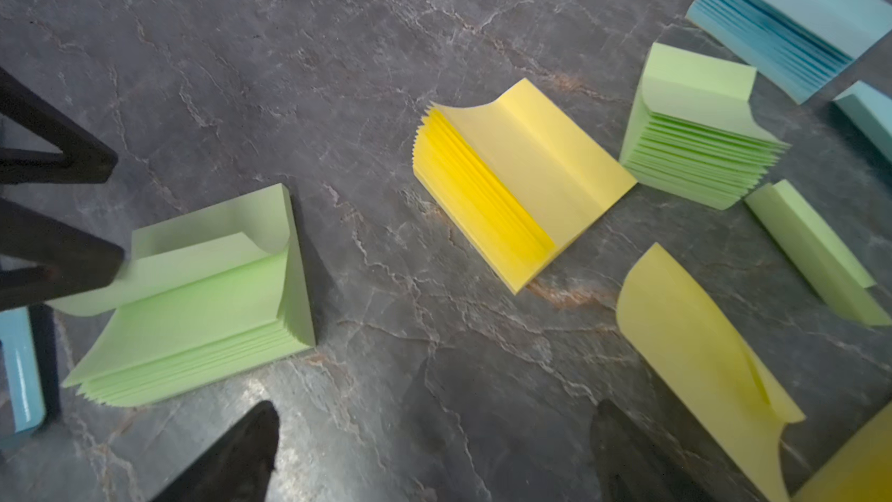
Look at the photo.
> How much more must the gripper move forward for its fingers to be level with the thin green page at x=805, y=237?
About 0.08 meters, forward only.
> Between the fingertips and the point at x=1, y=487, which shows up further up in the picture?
The fingertips are further up in the picture.
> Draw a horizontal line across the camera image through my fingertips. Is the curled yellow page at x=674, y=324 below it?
No.
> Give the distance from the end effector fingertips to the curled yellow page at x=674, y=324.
It measures 0.12 meters.
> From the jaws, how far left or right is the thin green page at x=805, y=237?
It comes to 0.17 meters right.
